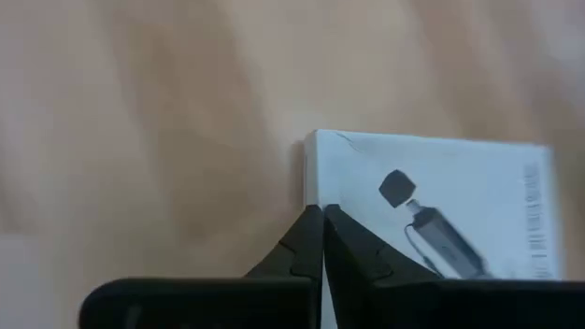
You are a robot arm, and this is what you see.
Question: distance from camera to point [59, 91]?
[A] 2 centimetres
[B] 11 centimetres
[C] 3 centimetres
[D] 6 centimetres
Answer: B

Question: Point [488, 203] — depth?
[A] 13 centimetres
[B] 23 centimetres
Answer: A

Question: Which of these two is further from the camera: point [74, 80], point [357, 285]?
[A] point [74, 80]
[B] point [357, 285]
Answer: A

Question: Could you estimate how far point [465, 151] is from the camera?
[A] 53 centimetres
[B] 26 centimetres
[C] 13 centimetres
[D] 108 centimetres
Answer: C

Question: camera to point [56, 96] distance pls
[A] 11 centimetres
[B] 21 centimetres
[C] 5 centimetres
[D] 41 centimetres
Answer: A

Question: Judging from the image, how far is point [488, 203] from point [56, 96]?
[A] 17 centimetres
[B] 8 centimetres
[C] 4 centimetres
Answer: A

Question: Compute the depth of point [219, 122] in camera coordinates.
[A] 12 centimetres
[B] 6 centimetres
Answer: A

